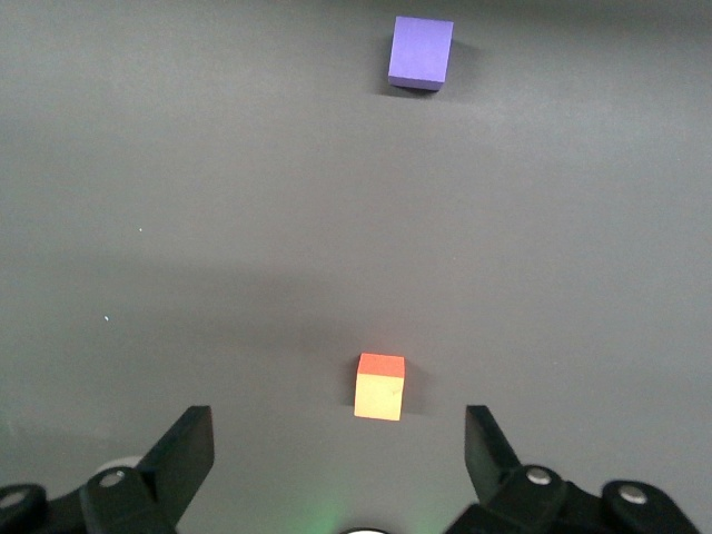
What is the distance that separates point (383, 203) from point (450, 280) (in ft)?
0.446

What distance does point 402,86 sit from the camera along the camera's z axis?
1.708 feet

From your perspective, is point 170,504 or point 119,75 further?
point 119,75

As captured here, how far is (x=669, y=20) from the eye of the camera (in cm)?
48.3

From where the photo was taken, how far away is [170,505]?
0.123 m

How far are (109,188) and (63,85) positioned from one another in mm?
140

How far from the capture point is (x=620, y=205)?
1.746 feet

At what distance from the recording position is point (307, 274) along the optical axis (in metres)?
0.588

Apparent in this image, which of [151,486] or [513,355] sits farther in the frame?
[513,355]

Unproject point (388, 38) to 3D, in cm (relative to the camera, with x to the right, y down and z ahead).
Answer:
(3.6, -27.5, 51.1)

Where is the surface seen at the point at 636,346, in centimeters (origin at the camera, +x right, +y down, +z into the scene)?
(37.2, 10.4, 57.1)

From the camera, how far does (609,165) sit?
1.716ft

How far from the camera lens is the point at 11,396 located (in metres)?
0.676

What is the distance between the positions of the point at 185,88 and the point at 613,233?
0.574 metres

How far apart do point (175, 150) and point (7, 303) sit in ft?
1.180

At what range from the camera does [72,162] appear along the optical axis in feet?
1.904

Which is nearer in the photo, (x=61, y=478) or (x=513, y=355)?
(x=513, y=355)

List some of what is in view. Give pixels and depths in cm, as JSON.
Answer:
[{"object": "purple block", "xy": [422, 52], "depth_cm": 46.1}, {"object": "orange block", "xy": [378, 387], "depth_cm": 55.4}]
